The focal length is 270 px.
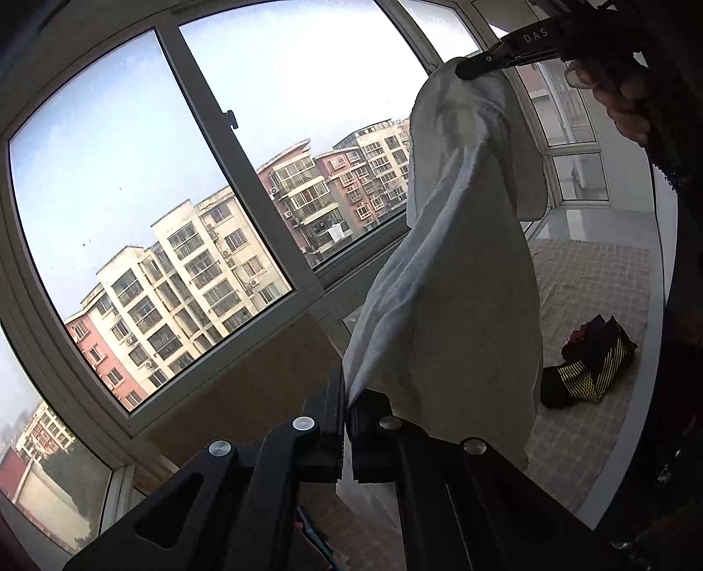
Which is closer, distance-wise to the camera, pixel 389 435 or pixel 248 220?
pixel 389 435

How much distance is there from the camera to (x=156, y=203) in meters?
0.486

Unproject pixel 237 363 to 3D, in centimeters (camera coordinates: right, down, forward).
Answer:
(-24.4, 14.8, 55.6)

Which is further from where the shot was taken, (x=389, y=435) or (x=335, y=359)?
(x=335, y=359)

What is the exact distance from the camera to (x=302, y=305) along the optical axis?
0.645 meters

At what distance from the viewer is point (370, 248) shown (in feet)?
2.414

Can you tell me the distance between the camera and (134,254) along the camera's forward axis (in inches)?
18.78

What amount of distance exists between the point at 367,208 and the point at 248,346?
1.647 ft

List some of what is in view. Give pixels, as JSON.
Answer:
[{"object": "checked beige mat", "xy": [589, 281]}, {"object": "white garment", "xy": [457, 264]}]

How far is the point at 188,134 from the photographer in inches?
19.25

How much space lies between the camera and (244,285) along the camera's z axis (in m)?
0.611

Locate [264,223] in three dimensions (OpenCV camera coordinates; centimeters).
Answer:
(-19.2, -16.9, 58.8)

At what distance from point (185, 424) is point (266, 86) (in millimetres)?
908

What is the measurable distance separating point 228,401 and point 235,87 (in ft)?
2.673

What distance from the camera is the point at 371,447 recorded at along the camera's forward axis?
0.240 feet

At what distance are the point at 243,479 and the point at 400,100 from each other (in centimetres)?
106.3

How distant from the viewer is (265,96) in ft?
1.872

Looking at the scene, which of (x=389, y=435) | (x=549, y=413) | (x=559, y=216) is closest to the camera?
(x=389, y=435)
